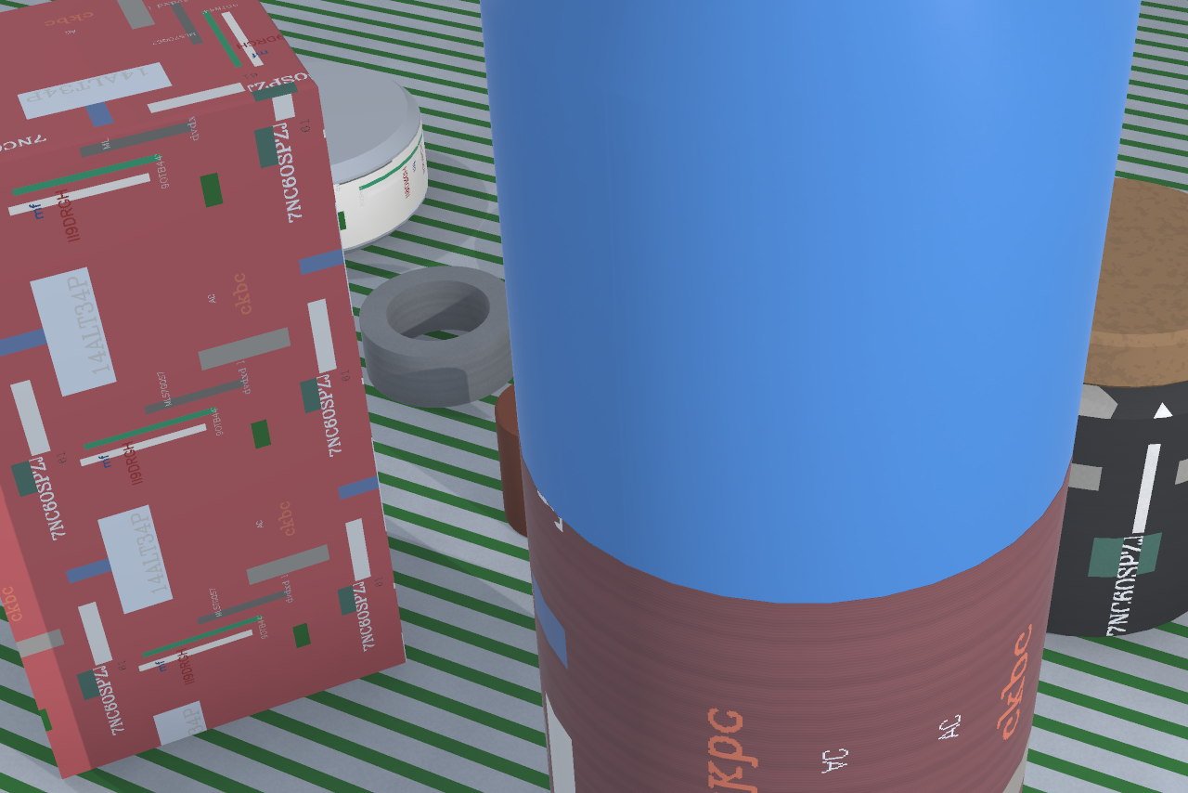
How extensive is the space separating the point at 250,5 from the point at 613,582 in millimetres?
183

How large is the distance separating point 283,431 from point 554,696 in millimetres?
126

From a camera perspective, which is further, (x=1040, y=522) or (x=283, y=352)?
(x=283, y=352)

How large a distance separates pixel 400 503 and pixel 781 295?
0.994ft

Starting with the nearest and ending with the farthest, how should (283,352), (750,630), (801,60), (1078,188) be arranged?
(801,60)
(1078,188)
(750,630)
(283,352)

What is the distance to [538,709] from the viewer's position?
0.451m

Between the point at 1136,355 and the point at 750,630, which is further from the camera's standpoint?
the point at 1136,355

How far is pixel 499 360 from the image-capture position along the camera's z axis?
1.801ft

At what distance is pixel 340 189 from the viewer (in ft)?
1.961

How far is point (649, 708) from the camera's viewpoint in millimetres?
281

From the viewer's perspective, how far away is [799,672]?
10.46 inches

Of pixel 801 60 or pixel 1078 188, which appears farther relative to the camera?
pixel 1078 188

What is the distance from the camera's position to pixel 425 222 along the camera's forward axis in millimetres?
631

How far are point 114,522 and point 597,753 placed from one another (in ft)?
0.498

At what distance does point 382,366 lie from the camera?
547mm

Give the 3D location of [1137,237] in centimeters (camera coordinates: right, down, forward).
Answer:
(12.9, -3.8, 43.3)

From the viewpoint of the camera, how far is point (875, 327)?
0.228 metres

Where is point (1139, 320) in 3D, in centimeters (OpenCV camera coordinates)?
(12.2, -1.7, 40.7)

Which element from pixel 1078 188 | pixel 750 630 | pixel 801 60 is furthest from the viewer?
pixel 750 630

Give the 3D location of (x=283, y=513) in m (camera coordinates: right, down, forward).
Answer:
(-0.072, 0.027, 0.421)

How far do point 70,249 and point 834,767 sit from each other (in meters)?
0.185

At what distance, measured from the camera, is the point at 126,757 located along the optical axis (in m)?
0.443

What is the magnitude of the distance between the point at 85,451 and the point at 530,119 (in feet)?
0.632
